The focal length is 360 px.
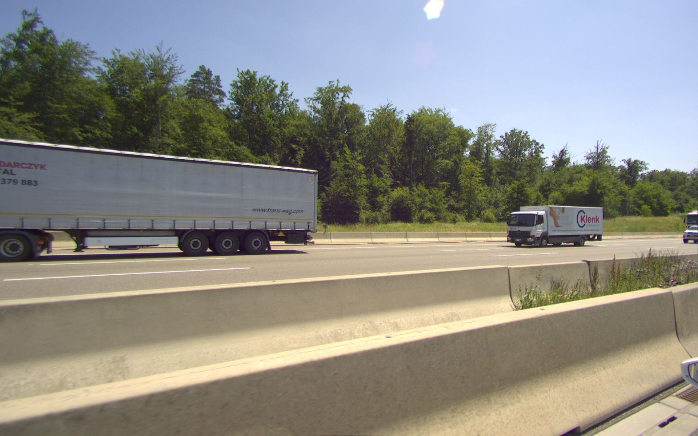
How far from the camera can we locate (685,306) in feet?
13.5

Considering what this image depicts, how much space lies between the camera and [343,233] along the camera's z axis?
26452 mm

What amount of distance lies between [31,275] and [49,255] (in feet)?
18.3

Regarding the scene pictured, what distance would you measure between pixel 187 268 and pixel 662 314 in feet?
35.5

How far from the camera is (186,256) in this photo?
567 inches

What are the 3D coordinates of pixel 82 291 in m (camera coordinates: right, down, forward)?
(-5.40, 1.37, 7.18)

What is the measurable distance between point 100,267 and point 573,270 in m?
12.6

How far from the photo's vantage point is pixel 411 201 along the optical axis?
191 feet

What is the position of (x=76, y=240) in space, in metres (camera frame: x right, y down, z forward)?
(-10.26, 0.71, 13.33)

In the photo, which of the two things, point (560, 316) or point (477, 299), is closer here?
point (560, 316)

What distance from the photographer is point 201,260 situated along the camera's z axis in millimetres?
13207

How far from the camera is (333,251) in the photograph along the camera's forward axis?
17770 millimetres

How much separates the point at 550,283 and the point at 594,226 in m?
28.7

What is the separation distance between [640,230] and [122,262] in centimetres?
6630

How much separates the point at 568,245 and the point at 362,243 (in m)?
14.4

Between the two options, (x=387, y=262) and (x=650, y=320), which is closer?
(x=650, y=320)

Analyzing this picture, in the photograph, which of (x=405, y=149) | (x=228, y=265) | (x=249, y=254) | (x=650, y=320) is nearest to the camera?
(x=650, y=320)

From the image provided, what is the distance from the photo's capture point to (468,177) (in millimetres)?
67342

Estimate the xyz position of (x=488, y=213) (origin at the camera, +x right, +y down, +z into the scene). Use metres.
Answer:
(26.67, -1.40, 69.97)

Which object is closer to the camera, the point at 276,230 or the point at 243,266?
the point at 243,266

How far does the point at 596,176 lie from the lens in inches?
3119

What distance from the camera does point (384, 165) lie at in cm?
7081

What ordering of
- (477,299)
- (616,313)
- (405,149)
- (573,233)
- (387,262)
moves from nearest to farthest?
(616,313) < (477,299) < (387,262) < (573,233) < (405,149)
